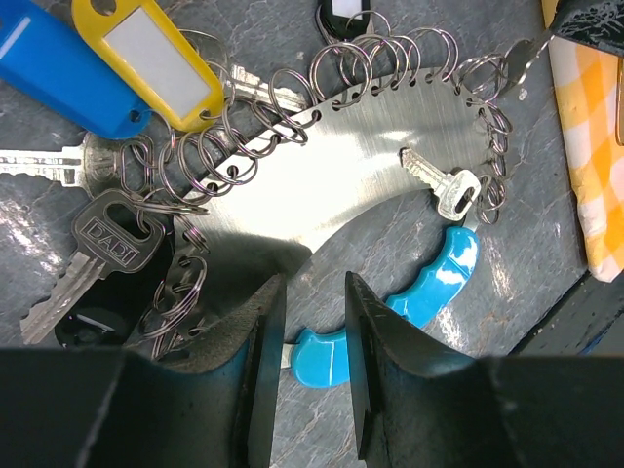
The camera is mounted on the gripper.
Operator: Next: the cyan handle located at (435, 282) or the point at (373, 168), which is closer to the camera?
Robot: The point at (373, 168).
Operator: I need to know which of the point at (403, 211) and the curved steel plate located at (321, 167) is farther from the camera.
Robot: The point at (403, 211).
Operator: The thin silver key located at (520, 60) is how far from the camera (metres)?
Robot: 0.184 metres.
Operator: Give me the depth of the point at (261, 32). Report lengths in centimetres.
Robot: 13.4 centimetres.
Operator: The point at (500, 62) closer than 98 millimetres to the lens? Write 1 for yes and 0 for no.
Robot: 0
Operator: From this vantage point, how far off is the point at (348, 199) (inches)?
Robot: 6.5 inches.
